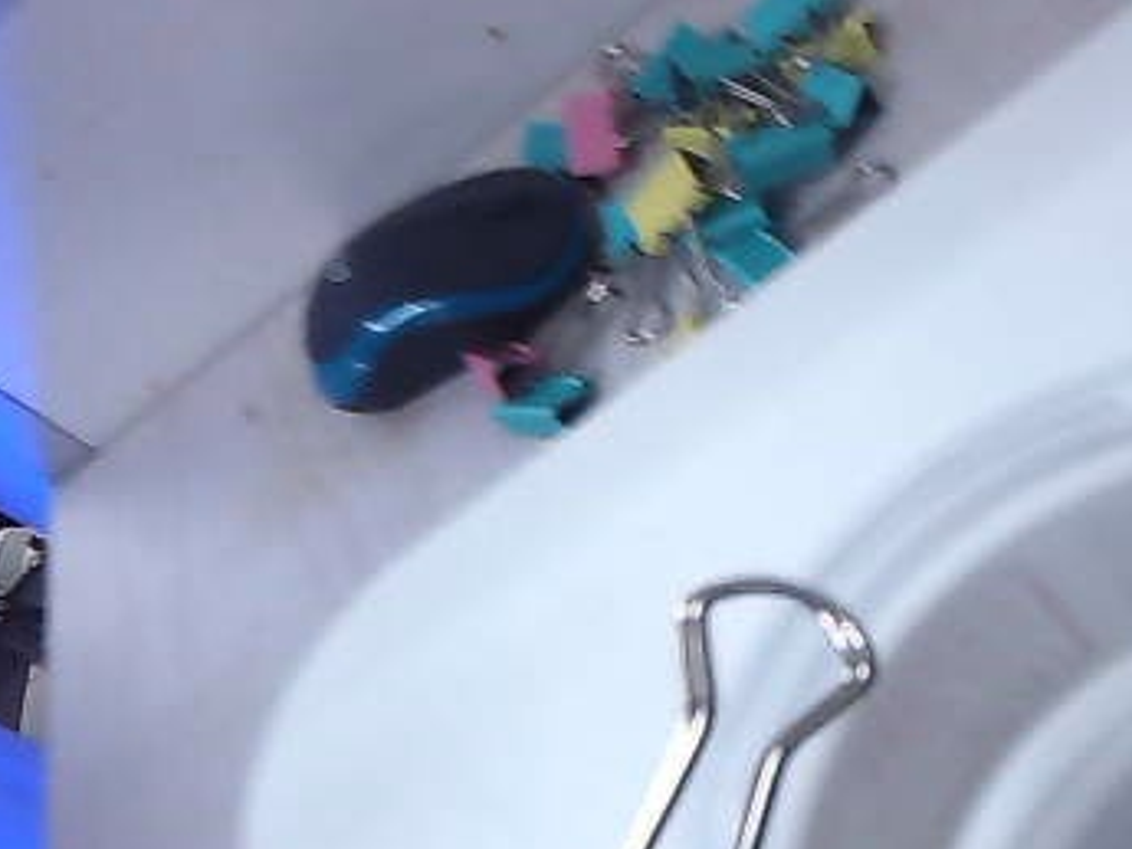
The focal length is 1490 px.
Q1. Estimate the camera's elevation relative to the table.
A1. approx. 25 cm

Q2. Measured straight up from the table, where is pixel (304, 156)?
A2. approx. 4 cm

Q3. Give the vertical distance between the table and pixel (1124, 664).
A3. approx. 7 cm

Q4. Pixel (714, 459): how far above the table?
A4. approx. 6 cm

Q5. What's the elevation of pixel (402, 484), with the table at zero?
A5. approx. 0 cm

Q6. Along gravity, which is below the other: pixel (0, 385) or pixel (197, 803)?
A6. pixel (197, 803)

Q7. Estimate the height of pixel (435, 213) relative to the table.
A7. approx. 3 cm

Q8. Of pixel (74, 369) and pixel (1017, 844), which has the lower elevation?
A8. pixel (74, 369)

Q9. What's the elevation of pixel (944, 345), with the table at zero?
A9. approx. 6 cm

